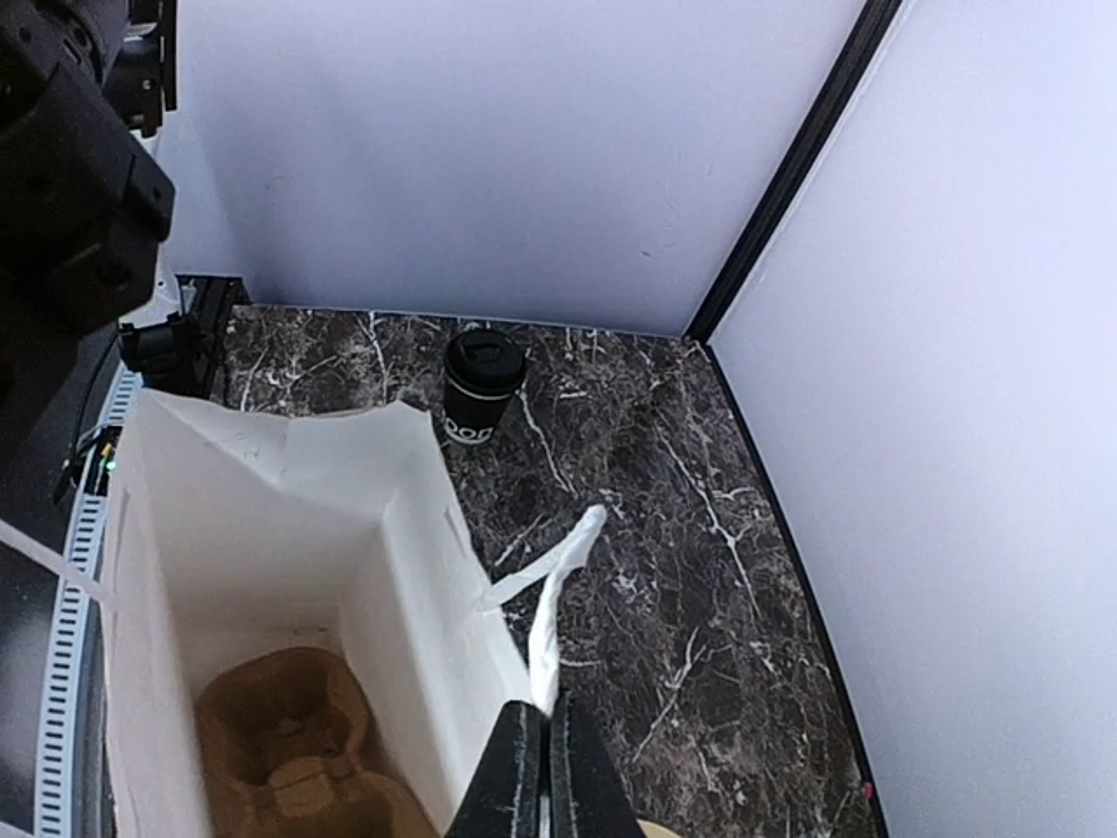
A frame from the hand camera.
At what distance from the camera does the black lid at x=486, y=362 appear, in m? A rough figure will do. roughly 0.60 m
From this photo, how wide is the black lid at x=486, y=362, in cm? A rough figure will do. roughly 8 cm
